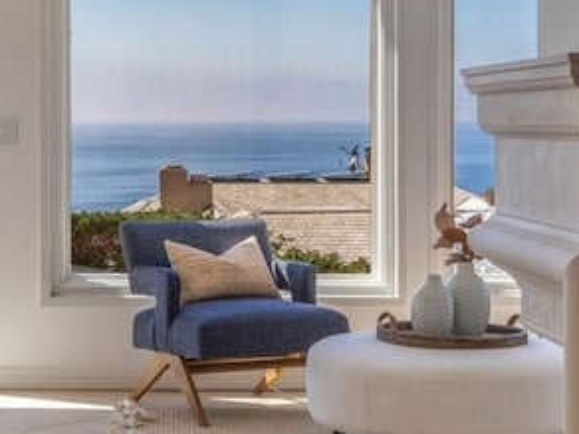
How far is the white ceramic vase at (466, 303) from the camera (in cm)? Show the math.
Edges: (464, 260), (474, 337)
True size ≈ 29.1 cm
Size in pixels = sqrt((474 - 464)^2 + (337 - 260)^2) = 78 px
Focal length ≈ 1240 px
Depth = focal length * true size / size in pixels = 1240 * 29.1 / 78 = 462.6 cm
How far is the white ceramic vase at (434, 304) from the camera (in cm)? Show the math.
Edges: (432, 273), (432, 336)
True size ≈ 23.2 cm
Size in pixels = 336 - 273 = 63 px
Depth = focal length * true size / size in pixels = 1240 * 23.2 / 63 = 456.6 cm
